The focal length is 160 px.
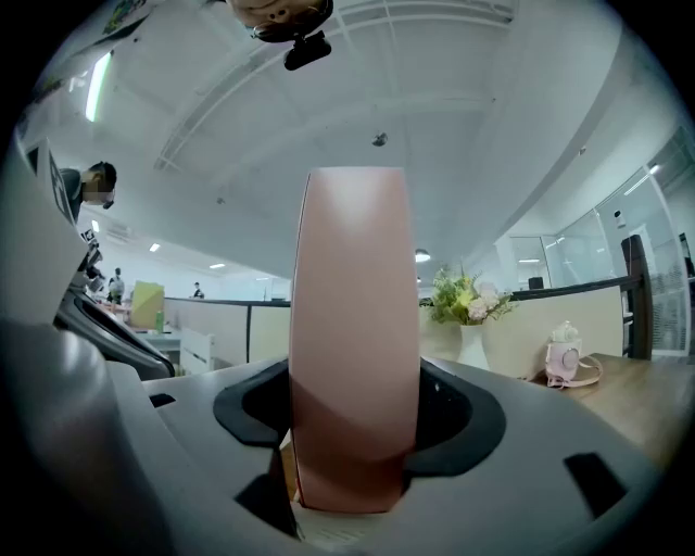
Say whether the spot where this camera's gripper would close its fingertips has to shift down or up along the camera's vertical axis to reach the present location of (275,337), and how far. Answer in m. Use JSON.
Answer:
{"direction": "down", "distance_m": 0.195}

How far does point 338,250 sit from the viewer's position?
0.315 feet

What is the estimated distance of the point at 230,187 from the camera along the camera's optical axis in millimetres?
2872

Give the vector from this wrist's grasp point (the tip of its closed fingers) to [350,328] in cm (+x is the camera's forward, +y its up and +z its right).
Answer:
(-2.0, 2.5, 0.5)

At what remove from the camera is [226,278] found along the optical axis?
532.8 cm

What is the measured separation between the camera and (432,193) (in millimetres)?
3248

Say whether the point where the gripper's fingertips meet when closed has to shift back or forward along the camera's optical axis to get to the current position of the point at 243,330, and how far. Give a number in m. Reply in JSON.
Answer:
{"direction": "forward", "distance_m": 0.573}

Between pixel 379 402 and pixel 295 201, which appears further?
pixel 295 201

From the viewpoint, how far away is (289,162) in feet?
8.393

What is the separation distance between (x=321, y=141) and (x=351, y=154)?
0.551 metres

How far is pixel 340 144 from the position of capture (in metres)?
2.278

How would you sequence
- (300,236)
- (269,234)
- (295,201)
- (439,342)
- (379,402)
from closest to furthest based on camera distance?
(379,402)
(300,236)
(439,342)
(295,201)
(269,234)

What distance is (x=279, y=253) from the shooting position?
16.366 feet

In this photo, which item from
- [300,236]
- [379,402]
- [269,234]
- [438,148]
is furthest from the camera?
[269,234]

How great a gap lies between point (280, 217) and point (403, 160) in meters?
3.347

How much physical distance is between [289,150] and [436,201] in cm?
328.4

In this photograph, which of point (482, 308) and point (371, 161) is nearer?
point (482, 308)

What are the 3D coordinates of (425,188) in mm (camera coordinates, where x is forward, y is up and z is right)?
(3133, 1906, 1545)

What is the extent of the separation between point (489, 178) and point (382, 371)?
344.1 centimetres

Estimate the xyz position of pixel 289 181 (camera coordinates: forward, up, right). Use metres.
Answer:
(3.021, 1.979, -1.335)

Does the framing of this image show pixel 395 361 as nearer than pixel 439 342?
Yes

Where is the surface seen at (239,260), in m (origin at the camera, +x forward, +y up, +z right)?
(3.925, 0.451, -3.092)

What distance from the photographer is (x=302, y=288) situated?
3.64 inches

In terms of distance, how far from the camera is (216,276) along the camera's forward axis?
5.083 metres

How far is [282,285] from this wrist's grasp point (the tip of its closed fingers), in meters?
6.937

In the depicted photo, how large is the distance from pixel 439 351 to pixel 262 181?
3.984 meters

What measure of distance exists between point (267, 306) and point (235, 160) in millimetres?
3377
